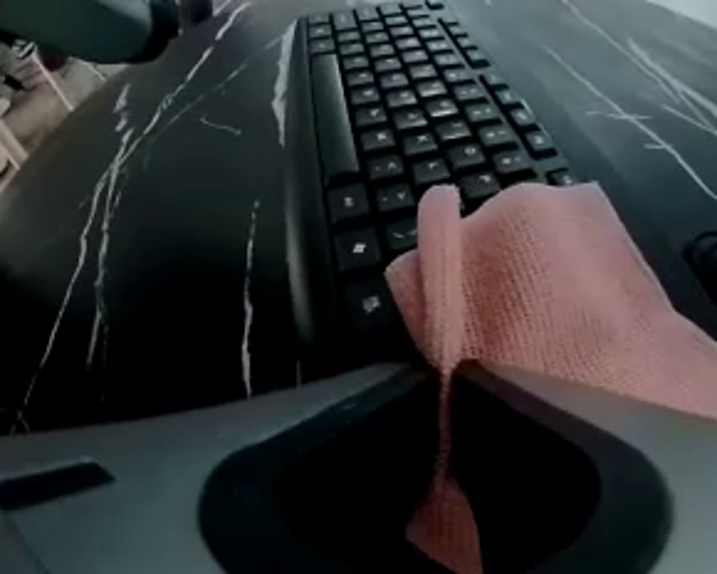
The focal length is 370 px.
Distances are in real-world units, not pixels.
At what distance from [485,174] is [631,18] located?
0.346m

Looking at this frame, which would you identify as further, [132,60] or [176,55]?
[176,55]

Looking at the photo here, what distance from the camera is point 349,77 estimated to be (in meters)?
0.200

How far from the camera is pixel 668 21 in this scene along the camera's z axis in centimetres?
25.6

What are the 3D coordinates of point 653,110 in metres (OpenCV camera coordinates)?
(0.208, -0.117, 0.189)

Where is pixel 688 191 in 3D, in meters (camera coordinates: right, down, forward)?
(0.187, -0.044, 0.157)

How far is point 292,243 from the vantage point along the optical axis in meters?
0.169

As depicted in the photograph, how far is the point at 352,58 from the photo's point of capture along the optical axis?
20.9 cm

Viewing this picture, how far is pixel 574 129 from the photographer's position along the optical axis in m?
0.174

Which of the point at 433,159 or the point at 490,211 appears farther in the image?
the point at 433,159

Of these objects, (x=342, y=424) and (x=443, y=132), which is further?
(x=443, y=132)

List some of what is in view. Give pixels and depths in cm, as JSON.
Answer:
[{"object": "cloth", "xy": [567, 293], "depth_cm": 11.9}, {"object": "keys", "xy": [406, 107], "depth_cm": 18.2}]

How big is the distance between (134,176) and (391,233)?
0.526ft

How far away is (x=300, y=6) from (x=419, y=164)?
26.5 cm

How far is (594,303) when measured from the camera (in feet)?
0.383

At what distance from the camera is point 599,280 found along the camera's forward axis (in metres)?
0.119

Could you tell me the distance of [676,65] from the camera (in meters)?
0.214

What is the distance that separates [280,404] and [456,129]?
0.145 m
